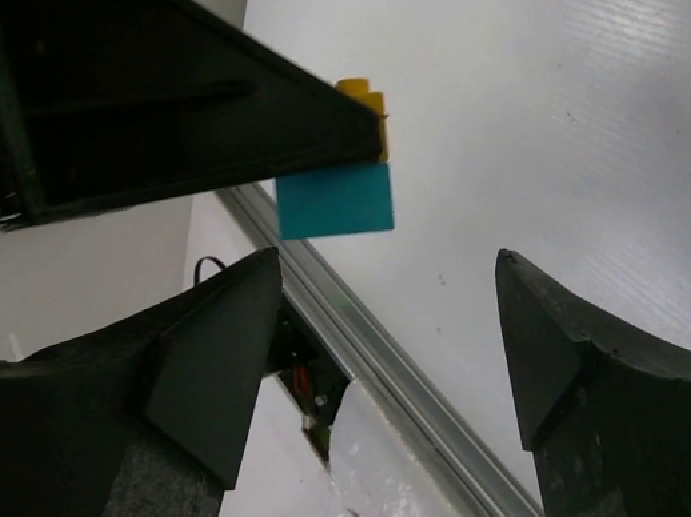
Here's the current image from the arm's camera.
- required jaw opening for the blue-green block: 1.8cm.
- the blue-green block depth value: 14.4cm.
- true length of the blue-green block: 3.1cm.
